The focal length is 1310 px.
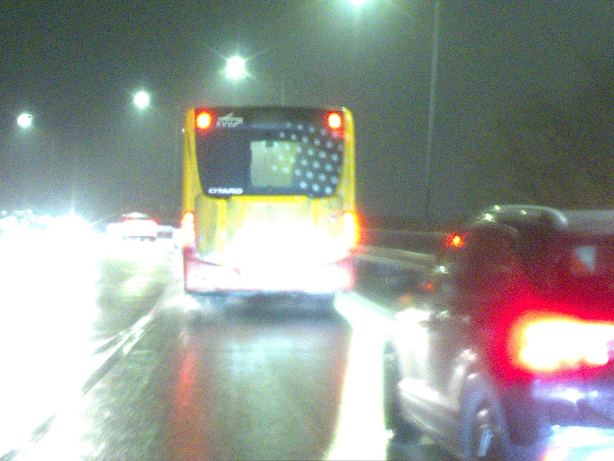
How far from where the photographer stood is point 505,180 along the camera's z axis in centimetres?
4079

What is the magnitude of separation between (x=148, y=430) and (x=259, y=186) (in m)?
9.14

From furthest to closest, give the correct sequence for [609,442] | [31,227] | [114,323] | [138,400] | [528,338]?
1. [31,227]
2. [114,323]
3. [138,400]
4. [528,338]
5. [609,442]

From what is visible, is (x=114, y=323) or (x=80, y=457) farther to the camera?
(x=114, y=323)

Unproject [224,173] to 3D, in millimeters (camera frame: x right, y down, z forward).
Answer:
(-1156, -791, 18453)

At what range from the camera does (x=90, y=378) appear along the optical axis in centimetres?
1233

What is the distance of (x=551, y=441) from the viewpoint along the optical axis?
4935 mm

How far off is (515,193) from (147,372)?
29762 mm

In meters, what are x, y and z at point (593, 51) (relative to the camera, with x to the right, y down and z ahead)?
(8.40, -5.21, 38.54)

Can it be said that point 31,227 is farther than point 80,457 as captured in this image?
Yes

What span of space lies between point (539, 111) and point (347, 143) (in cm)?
2103

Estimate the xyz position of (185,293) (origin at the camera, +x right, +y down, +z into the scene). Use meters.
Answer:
(-1.72, 0.88, 18.61)

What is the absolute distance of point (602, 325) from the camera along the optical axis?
5.18m

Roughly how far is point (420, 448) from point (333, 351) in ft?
34.8

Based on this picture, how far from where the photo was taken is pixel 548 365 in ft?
17.1

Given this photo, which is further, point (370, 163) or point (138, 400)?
point (370, 163)

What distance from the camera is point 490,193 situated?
41792mm

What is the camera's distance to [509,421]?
5637 mm

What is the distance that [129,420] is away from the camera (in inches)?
393

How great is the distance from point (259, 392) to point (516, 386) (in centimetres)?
1336

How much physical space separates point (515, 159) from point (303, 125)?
75.5ft

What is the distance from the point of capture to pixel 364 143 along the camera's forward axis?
18574mm

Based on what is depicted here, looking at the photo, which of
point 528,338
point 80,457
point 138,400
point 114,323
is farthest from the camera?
point 114,323
